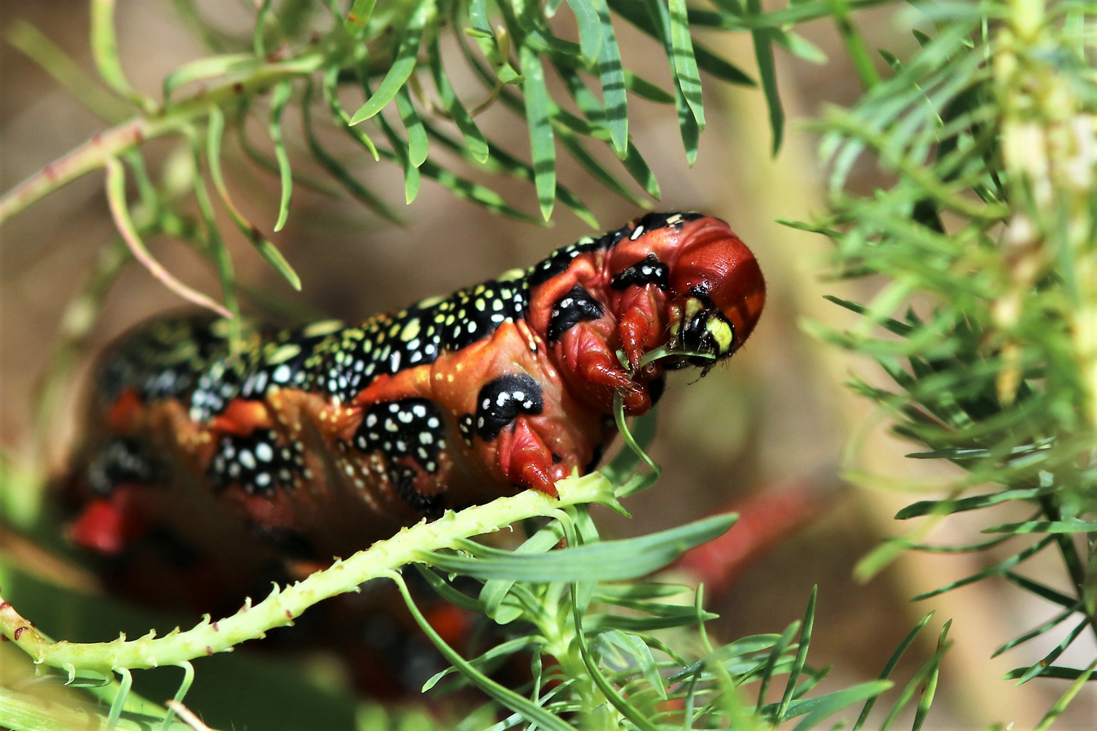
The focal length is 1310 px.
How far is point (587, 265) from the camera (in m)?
0.09
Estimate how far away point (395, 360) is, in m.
0.10
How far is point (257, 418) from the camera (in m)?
0.11
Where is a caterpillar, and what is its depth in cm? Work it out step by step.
Location: (394, 400)
Endpoints: (70, 504), (761, 284)
Apparent span = sqrt((761 - 70)**2 + (504 - 284)**2) = 725 px
Actual span ~ 5.6 cm
Distance = focal length * actual span / apparent span = 1310 * 5.6 / 725 = 10.1 cm
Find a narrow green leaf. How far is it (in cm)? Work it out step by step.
Location: (587, 556)
Endpoints: (425, 562), (734, 522)
Apparent span = sqrt((734 - 425)**2 + (562 - 522)**2) = 312 px
Actual span ~ 1.7 cm
Distance = focal length * actual span / apparent span = 1310 * 1.7 / 312 = 7.1 cm
